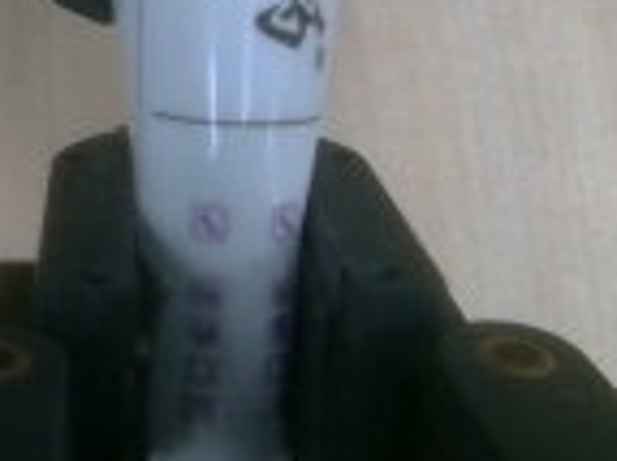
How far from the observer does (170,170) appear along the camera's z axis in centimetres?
7.2

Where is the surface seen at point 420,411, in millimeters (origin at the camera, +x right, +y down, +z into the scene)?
(8, 13, 71)

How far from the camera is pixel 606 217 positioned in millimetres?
166

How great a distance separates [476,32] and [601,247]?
0.135 feet

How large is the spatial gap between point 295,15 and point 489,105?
9.3 cm

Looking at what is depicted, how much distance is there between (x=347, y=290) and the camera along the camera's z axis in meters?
0.072

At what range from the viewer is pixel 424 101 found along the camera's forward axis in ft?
0.521

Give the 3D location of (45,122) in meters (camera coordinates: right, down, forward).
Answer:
(-0.043, -0.018, 0.149)

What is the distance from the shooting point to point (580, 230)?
0.166 metres

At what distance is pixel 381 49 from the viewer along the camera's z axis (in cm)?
15.6

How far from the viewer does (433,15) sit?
0.156m

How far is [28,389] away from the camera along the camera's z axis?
0.059m

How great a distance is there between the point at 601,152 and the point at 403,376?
103mm

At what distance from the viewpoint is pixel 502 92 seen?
0.524 feet

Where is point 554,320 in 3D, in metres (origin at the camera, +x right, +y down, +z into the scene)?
(0.039, 0.015, 0.169)
